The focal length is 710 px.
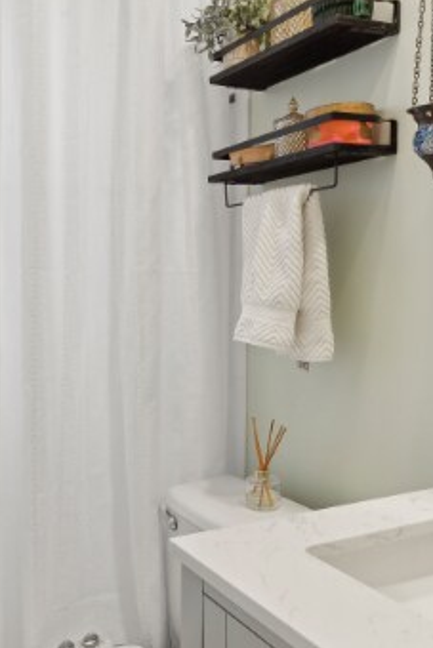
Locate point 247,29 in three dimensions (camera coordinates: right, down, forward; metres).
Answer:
(0.06, -0.65, 1.55)

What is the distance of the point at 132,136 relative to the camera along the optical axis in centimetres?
169

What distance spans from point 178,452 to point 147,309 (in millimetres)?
367

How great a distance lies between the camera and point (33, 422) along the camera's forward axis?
159 cm

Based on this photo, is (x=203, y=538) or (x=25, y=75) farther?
(x=25, y=75)

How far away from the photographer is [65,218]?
162cm

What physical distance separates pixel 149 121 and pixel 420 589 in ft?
3.96

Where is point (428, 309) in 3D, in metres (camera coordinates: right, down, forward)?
(0.38, -0.03, 1.30)

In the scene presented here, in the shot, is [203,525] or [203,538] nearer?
[203,538]

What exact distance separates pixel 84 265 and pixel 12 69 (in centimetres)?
47

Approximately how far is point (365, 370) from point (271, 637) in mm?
753

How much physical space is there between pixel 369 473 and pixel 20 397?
78 centimetres

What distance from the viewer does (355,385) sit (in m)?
1.47

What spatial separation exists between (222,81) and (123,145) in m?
0.28

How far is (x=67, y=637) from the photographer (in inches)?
65.3

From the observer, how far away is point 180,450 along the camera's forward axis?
1768 mm

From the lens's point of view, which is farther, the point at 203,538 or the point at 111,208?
the point at 111,208

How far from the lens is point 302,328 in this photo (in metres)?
1.44

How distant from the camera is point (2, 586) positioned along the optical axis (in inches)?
62.3

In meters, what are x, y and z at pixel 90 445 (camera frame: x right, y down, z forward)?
(-0.31, 0.29, 1.69)

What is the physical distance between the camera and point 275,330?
1.43 metres
